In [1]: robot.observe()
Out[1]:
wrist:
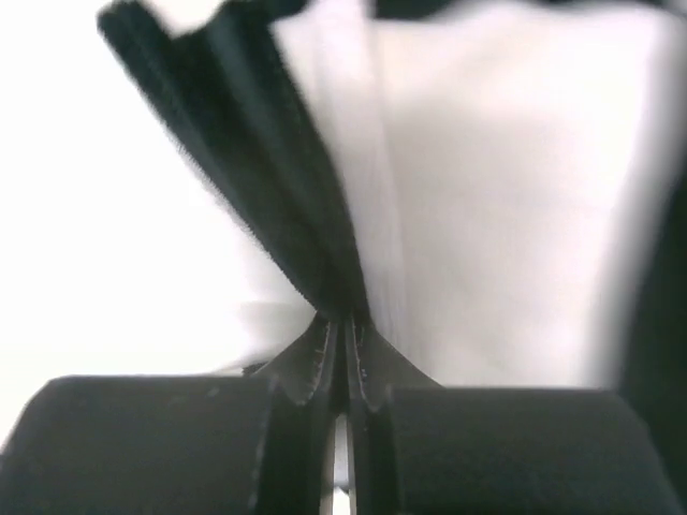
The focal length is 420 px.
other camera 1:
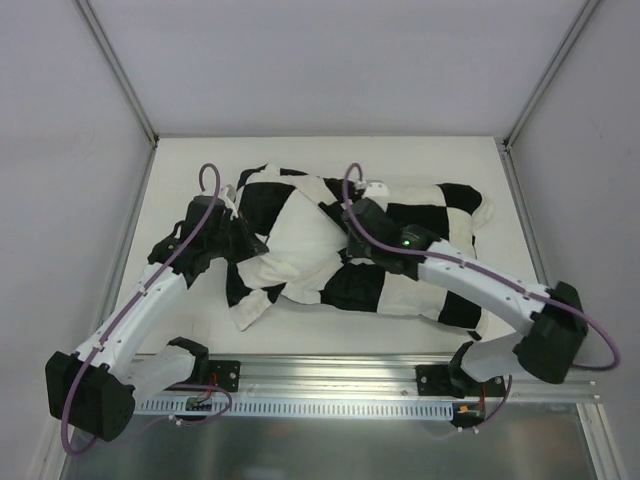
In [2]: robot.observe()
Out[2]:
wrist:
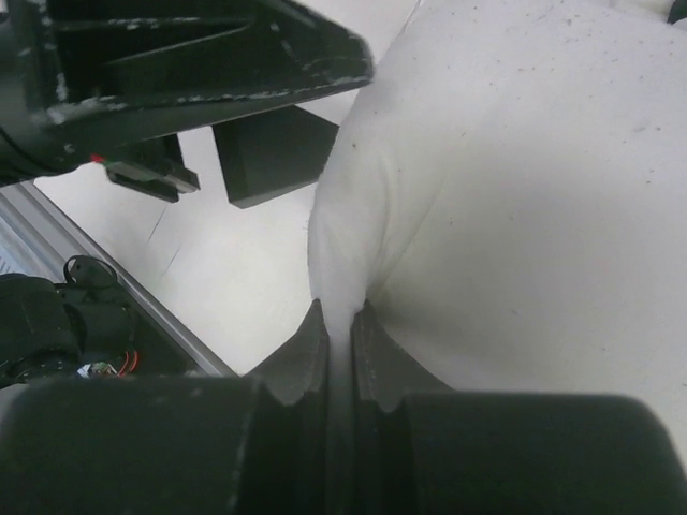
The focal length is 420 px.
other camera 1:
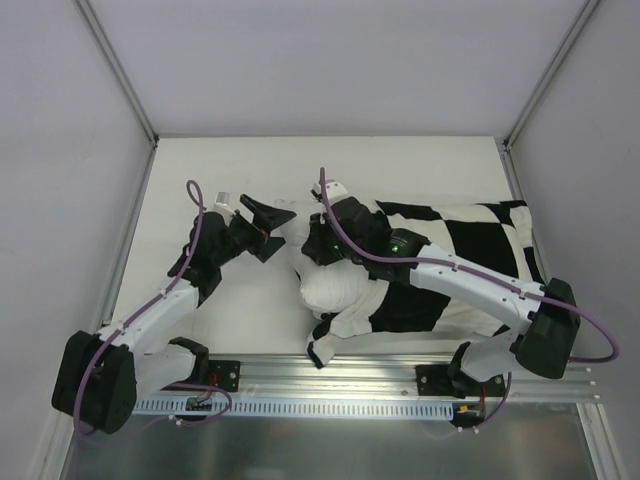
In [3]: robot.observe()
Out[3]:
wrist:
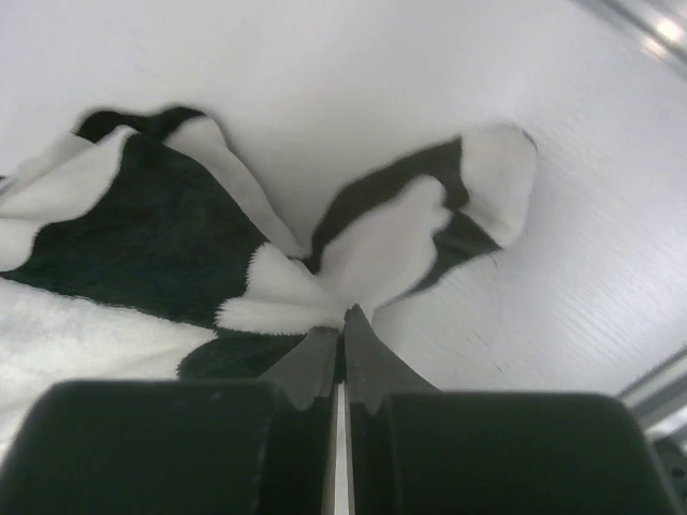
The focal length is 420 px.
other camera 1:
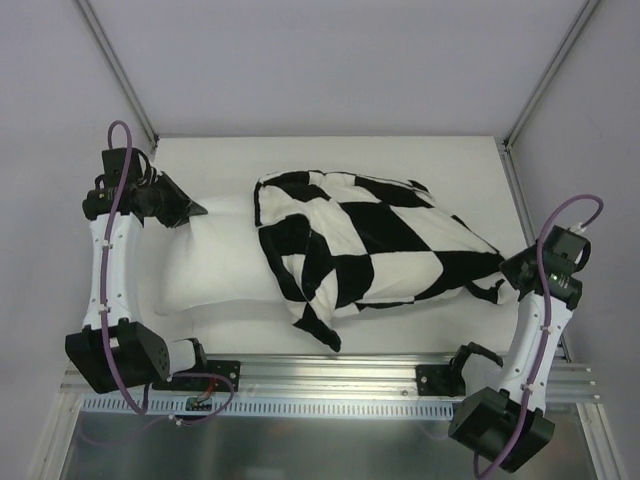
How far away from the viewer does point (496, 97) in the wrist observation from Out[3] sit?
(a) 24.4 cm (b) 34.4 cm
a
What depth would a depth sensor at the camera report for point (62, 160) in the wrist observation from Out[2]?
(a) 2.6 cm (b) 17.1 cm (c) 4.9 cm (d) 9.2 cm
b
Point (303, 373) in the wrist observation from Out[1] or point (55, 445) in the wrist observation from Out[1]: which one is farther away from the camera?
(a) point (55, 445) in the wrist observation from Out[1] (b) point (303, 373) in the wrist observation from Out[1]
b
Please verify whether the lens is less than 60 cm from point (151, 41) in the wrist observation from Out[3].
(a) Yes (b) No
a
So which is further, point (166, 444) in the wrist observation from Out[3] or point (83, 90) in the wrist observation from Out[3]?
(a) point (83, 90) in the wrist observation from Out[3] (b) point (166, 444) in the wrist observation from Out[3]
a
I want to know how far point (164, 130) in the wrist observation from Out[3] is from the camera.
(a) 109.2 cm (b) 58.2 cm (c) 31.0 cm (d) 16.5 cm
c
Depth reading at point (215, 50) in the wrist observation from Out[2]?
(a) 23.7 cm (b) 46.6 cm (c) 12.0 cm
c
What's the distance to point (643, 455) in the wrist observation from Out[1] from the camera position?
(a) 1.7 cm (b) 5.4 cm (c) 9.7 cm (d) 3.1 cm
d
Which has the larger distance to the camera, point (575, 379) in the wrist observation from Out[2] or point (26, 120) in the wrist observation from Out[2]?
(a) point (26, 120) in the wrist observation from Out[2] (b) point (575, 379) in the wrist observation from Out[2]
b
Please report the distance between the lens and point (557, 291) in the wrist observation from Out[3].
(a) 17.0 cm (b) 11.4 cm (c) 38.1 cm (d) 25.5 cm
d
